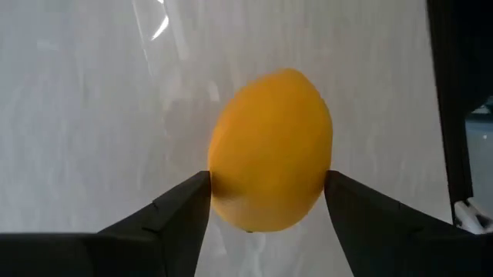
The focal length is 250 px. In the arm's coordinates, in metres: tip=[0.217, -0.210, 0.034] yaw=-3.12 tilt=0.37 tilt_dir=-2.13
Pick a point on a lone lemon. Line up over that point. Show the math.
Lone lemon: pixel (271, 160)
Going straight down, the gripper lands at: (271, 184)
Gap right in the image ≈ -0.002 m
Gap up in the image ≈ 0.011 m
Image right, in the arm's axes = (cos(yaw), sin(yaw)) = (cos(-3.12), sin(-3.12)) = (-1.000, -0.022)
Image up, in the arm's axes = (-sin(yaw), cos(yaw)) = (0.022, -1.000)
Move = gap right * image right + gap up * image up = -0.002 * (-1.000, -0.022) + 0.011 * (0.022, -1.000) = (0.002, -0.011) m
Target = tip + move = (0.217, -0.210) + (0.002, -0.011) = (0.219, -0.221) m
Length of the move = sqrt(0.002^2 + (-0.011)^2) = 0.011 m
Lined up before the move (within 0.02 m)? 0.011 < 0.02, so yes
